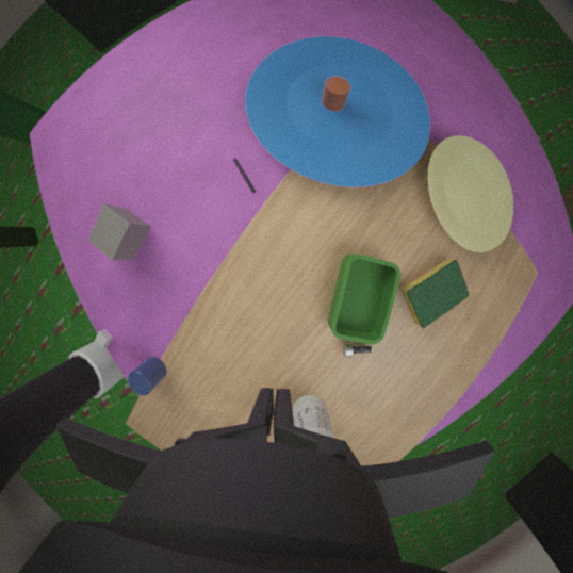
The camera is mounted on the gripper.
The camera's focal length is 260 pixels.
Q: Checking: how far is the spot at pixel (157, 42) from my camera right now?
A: 10.6 in.
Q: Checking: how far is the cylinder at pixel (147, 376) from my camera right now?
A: 11.6 in.
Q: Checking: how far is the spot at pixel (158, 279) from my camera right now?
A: 13.0 in.
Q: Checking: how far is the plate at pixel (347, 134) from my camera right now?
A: 11.5 in.
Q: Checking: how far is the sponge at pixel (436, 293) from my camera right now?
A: 11.8 in.
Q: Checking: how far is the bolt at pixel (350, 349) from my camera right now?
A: 12.5 in.
